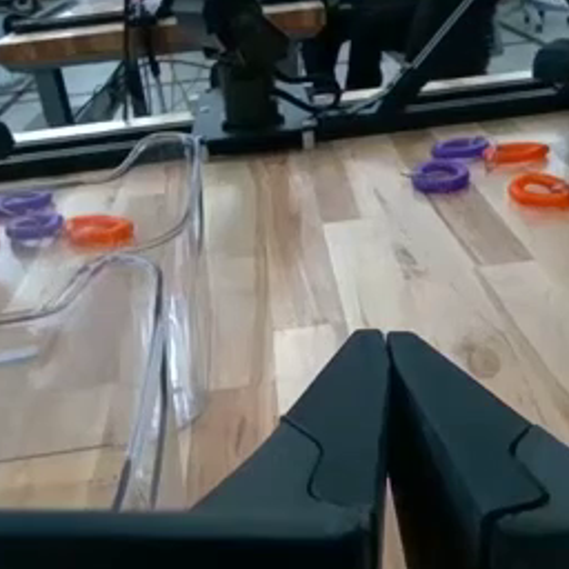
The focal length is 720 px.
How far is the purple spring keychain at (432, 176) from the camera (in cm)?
61.5
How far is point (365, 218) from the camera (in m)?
0.563
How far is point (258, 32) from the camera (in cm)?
69.3
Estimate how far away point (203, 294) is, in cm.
47.5
